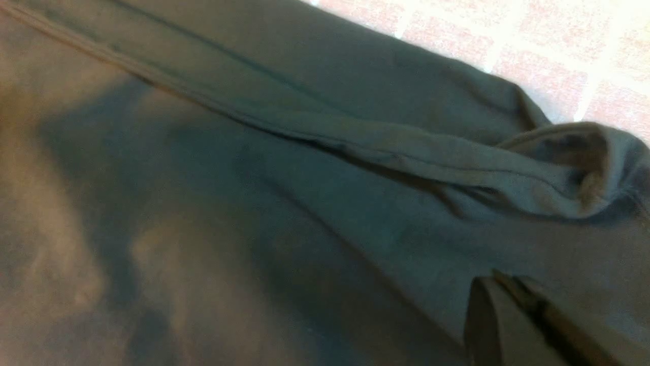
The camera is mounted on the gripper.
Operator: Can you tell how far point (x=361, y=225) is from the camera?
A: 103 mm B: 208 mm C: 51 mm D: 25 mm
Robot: B
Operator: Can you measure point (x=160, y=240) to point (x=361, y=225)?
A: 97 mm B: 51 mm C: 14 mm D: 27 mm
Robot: A
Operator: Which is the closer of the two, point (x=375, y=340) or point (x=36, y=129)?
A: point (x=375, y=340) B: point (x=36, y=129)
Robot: A
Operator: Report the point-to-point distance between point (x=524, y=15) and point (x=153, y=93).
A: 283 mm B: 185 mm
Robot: B
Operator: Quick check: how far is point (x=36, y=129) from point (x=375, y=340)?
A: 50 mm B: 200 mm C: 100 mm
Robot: B
